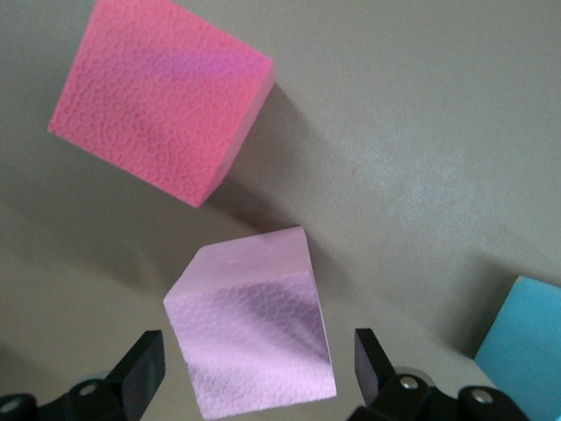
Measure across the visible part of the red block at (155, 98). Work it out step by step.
Physical size: about 5.7 cm
Edge pixels: (120, 167), (198, 16)
Size in the image = sqrt((198 - 120)^2 + (167 - 16)^2) = 170 px
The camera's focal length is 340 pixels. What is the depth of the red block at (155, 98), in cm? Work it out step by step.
Distance = focal length * physical size / size in the image = 340 * 5.7 / 170 = 11.4 cm
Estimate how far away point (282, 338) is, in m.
0.131
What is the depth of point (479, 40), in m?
0.165
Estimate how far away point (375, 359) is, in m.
0.122
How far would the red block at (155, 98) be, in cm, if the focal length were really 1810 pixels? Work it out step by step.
Distance = focal length * physical size / size in the image = 1810 * 5.7 / 170 = 60.7 cm
